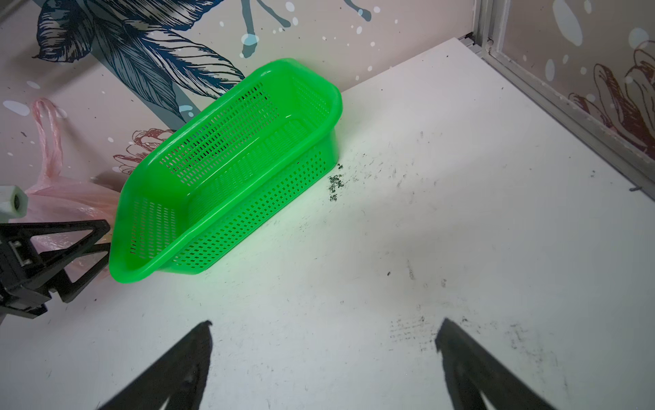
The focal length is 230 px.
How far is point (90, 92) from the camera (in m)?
0.437
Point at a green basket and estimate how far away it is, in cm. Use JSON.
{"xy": [256, 148], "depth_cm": 49.2}
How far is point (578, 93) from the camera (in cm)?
31.3
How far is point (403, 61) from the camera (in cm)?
46.6
